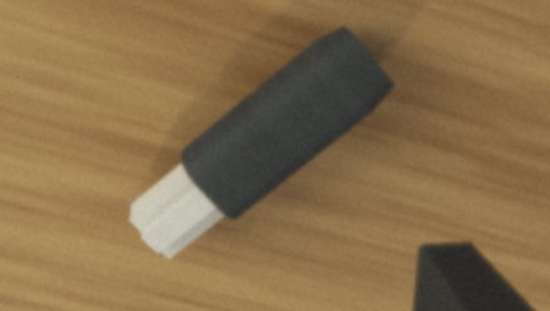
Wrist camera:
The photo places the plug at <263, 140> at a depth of 131 millimeters.
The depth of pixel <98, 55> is 133 millimeters.
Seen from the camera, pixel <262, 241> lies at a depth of 154 millimeters.
